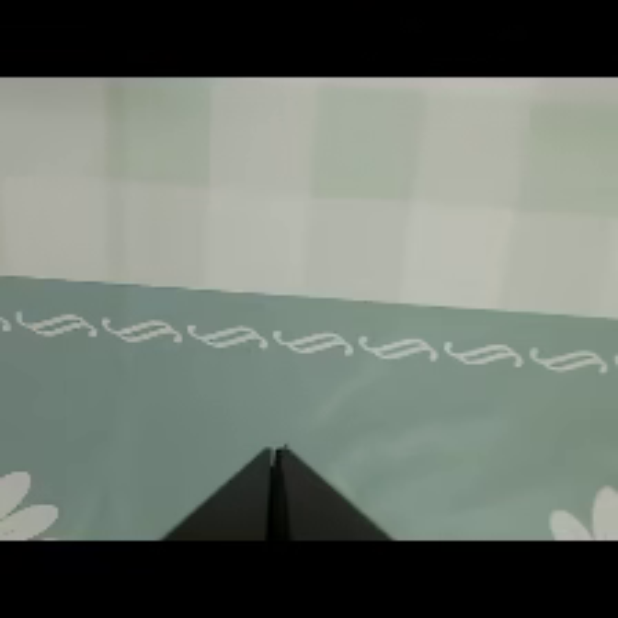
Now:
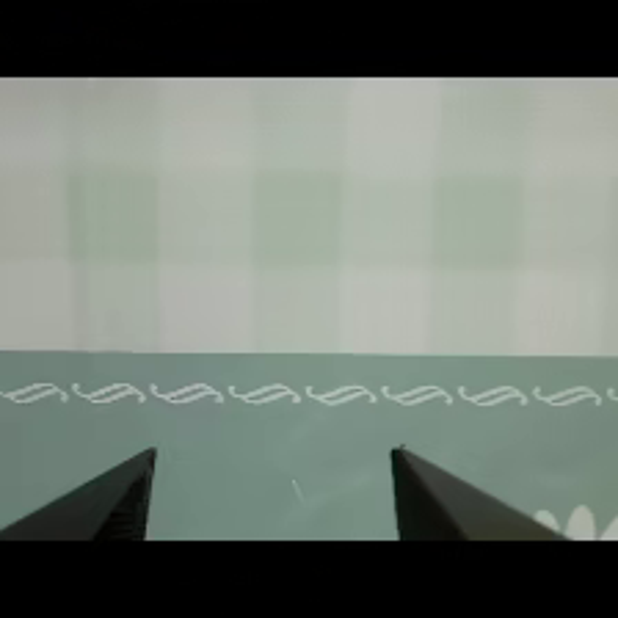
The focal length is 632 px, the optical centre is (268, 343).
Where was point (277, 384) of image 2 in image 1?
[327, 333]
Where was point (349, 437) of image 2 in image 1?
[402, 395]
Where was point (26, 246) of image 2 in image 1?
[54, 159]
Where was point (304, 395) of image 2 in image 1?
[357, 347]
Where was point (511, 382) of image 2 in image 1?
[593, 347]
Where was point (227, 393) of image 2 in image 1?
[272, 338]
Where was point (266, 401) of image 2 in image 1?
[314, 350]
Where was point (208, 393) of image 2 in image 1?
[251, 337]
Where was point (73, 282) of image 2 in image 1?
[106, 204]
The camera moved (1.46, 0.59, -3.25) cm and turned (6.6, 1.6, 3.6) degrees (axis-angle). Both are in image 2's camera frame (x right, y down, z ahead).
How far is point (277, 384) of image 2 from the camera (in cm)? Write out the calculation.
Match in image 1: (327, 333)
Lens distortion: small
Without the rotation = (327, 333) rotated by (-6.6, -1.6, -3.6) degrees = (311, 403)
Shift in x = 311 - 277 = 34 px
Pixels from centre = 311 - 268 = 43 px
Depth = (focal length · move right - pixels from centre · move ahead) / shift = (632 · 1.46 - 43 · (-3.25)) / 34 = (922.72 - (-139.75)) / 34 = 1062.47 / 34 = 31.2 cm
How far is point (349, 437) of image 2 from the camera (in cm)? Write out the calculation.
Match in image 1: (402, 395)
Lens distortion: small
Without the rotation = (402, 395) rotated by (-6.6, -1.6, -3.6) degrees = (391, 461)
Shift in x = 391 - 349 = 42 px
Pixels from centre = 391 - 268 = 123 px
Depth = (focal length · move right - pixels from centre · move ahead) / shift = (632 · 1.46 - 123 · (-3.25)) / 42 = (922.72 - (-399.75)) / 42 = 1322.47 / 42 = 31.5 cm
